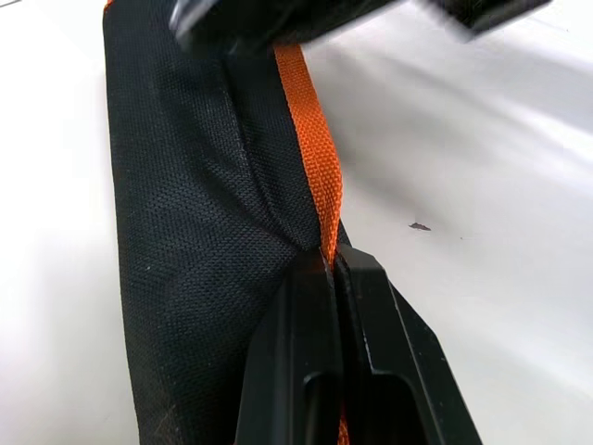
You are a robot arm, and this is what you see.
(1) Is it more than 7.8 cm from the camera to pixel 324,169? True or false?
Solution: True.
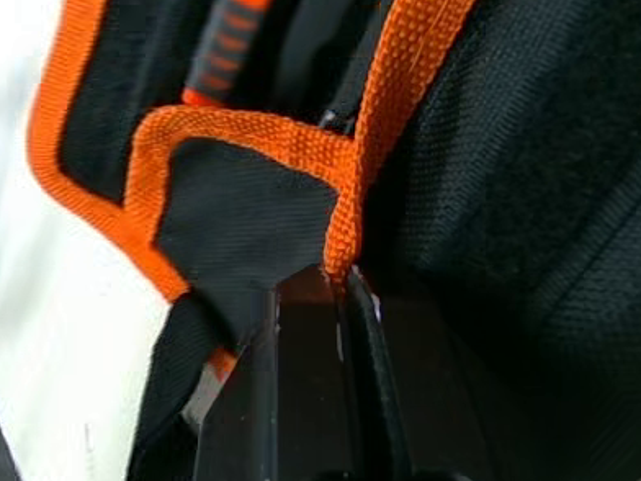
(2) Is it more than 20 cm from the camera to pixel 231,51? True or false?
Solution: False.
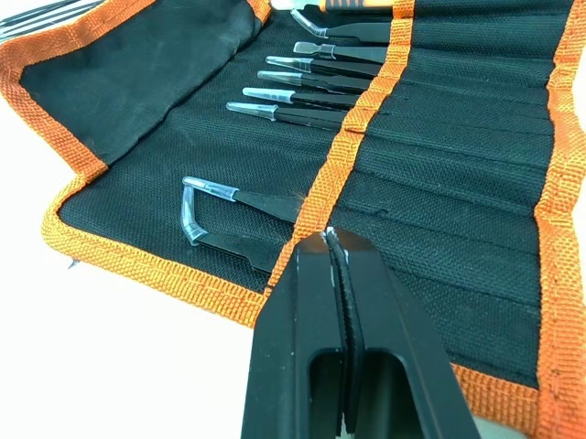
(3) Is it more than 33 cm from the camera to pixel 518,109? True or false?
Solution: False.
